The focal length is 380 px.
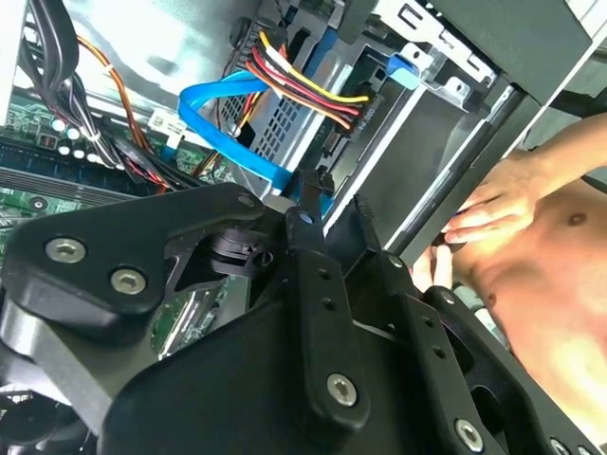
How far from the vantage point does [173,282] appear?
92 millimetres

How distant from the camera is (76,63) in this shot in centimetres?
15.8

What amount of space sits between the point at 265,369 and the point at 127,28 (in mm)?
268

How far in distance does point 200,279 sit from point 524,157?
0.540 m

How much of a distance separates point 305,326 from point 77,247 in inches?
1.76

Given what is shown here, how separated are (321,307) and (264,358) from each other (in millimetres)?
16

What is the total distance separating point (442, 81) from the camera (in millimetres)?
185

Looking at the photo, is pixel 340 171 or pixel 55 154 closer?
pixel 340 171

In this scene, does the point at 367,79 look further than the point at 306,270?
Yes

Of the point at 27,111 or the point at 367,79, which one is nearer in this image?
the point at 367,79

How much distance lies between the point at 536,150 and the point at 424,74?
1.502 feet

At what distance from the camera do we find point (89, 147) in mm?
267

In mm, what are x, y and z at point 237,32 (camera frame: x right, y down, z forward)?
(-43, -129, 250)

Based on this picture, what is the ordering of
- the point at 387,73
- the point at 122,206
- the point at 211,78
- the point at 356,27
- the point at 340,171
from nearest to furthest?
the point at 122,206 → the point at 356,27 → the point at 387,73 → the point at 340,171 → the point at 211,78

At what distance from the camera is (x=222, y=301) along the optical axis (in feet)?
1.416

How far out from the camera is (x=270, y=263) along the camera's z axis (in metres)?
0.112

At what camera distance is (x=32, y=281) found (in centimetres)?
6.0

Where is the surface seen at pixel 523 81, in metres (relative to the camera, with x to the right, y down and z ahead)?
(0.109, -0.071, 0.183)

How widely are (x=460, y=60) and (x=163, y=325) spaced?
0.309m

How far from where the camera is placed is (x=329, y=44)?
0.629ft

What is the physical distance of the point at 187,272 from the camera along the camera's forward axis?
102 mm

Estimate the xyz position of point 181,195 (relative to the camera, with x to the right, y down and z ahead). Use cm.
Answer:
(-3.1, -0.8, 9.8)

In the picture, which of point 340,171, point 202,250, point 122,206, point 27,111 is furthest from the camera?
point 27,111
